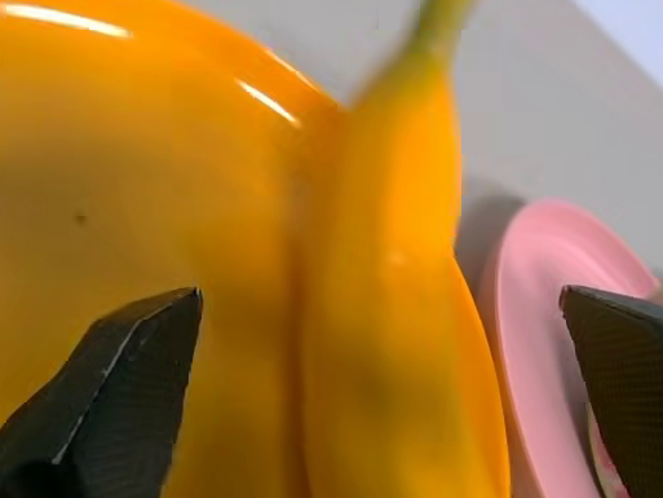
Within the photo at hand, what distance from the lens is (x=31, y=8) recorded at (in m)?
0.135

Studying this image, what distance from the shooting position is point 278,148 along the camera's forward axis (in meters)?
0.179

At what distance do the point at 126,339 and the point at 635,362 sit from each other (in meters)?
0.075

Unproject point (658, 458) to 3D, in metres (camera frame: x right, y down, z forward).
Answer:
(0.046, 0.030, 0.070)

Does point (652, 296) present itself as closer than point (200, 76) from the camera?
No

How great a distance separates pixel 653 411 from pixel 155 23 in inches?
6.34

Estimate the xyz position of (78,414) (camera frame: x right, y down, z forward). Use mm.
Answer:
(-30, 19, 59)

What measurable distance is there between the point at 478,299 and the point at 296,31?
0.138 meters

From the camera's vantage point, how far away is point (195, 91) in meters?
0.165

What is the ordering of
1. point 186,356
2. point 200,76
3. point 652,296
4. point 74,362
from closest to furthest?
point 74,362 → point 186,356 → point 200,76 → point 652,296

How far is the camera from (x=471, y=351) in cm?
17.0

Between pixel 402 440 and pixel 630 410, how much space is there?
0.141ft

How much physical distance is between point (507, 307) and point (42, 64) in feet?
0.615

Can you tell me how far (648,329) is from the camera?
0.239 feet

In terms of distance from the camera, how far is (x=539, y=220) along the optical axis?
0.264 meters

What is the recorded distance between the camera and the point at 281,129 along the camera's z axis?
18.2cm

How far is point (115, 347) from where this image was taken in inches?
2.71

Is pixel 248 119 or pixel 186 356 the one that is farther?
pixel 248 119

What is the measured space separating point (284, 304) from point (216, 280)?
22 mm

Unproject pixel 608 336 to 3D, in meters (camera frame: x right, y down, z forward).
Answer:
(0.046, 0.015, 0.083)

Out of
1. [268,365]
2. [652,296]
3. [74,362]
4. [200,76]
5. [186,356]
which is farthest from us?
[652,296]

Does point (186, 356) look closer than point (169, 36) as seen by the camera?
Yes

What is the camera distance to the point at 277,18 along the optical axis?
0.719 ft
